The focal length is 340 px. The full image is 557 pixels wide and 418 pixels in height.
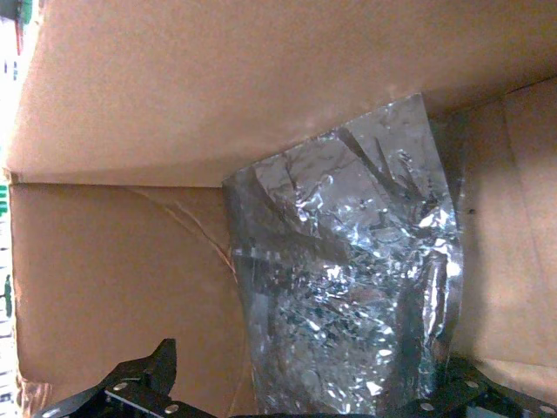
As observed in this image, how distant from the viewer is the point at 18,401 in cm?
16.2

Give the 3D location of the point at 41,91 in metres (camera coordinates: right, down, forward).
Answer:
(-0.070, -0.035, 0.100)

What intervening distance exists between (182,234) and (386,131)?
0.478 ft

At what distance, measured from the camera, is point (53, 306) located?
0.568 feet

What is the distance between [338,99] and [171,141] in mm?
75

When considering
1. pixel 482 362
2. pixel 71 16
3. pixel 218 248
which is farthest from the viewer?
pixel 218 248

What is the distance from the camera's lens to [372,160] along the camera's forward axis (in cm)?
15.4

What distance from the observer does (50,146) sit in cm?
13.9

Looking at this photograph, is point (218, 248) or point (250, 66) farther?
point (218, 248)

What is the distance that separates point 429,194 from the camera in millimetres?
141

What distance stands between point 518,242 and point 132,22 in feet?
0.548

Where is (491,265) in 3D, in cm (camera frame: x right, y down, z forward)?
(10.0, 2.7, 15.7)

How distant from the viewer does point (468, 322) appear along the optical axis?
16.5cm

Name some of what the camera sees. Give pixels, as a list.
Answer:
- bag (348, 288)

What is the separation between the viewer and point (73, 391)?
0.566ft

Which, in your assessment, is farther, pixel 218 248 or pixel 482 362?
pixel 218 248

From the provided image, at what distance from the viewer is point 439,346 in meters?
0.137

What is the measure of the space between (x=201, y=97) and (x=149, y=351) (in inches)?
6.15
